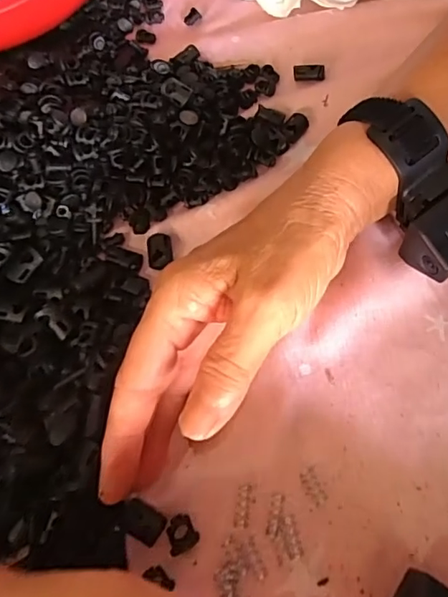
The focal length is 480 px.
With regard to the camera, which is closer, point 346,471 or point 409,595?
point 409,595

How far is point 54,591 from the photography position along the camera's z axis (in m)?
0.196

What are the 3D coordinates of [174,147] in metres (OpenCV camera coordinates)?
(-0.031, -0.097, 0.298)

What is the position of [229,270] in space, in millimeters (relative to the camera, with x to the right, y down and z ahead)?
(4, -15, 210)

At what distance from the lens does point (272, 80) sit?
12.33 inches

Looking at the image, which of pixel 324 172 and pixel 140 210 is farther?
pixel 140 210

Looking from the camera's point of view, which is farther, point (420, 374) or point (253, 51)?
point (253, 51)

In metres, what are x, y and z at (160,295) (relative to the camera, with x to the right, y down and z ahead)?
(-0.025, -0.005, 0.218)

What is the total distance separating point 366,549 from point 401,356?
0.277ft

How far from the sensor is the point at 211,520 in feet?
0.871

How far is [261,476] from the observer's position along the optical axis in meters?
0.262

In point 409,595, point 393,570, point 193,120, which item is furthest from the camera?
point 193,120

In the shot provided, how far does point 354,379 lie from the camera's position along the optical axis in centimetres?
26.3

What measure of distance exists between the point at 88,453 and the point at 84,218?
12.8 cm

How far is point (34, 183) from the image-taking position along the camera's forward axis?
0.303m

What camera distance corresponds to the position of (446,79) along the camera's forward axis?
0.733ft

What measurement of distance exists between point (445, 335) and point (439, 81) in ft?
0.453

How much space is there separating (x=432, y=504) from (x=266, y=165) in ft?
0.658

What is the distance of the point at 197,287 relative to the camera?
0.213m

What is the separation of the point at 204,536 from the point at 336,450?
70 millimetres

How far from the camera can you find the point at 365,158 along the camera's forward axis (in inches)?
8.64

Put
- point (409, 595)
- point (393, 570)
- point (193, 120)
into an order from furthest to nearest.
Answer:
point (193, 120) → point (393, 570) → point (409, 595)

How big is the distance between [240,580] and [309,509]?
0.129 feet
